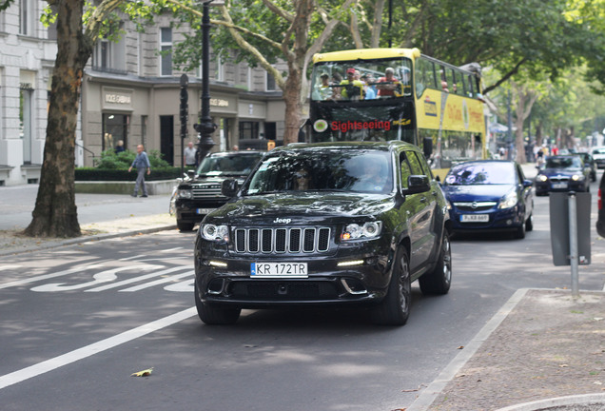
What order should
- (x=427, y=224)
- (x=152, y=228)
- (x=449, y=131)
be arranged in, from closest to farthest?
1. (x=427, y=224)
2. (x=152, y=228)
3. (x=449, y=131)

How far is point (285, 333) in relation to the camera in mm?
8555

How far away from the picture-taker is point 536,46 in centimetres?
4319

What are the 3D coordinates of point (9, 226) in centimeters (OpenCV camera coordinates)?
(-600, 44, 2028)

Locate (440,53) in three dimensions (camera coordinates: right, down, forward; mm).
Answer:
(6400, -7016, 45688)

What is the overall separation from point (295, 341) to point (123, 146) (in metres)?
37.0

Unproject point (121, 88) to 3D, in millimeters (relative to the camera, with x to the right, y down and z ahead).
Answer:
(-7961, -5119, 43406)

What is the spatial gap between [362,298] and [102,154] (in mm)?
28277

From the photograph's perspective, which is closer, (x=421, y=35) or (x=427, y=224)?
(x=427, y=224)

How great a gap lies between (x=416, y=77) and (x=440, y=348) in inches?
639

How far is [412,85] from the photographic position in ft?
76.1

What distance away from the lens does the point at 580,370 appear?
6.61m

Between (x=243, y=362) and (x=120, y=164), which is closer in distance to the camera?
(x=243, y=362)

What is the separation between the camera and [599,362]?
22.5 feet

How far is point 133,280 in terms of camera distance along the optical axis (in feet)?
41.1

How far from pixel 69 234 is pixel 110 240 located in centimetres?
85

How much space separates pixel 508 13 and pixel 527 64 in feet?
25.0

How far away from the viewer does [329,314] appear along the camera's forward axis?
9.58 m

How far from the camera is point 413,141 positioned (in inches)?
915

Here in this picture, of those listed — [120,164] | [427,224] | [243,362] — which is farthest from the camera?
[120,164]

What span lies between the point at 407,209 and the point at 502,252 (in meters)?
6.87

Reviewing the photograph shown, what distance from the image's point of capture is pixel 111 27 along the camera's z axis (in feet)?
98.9
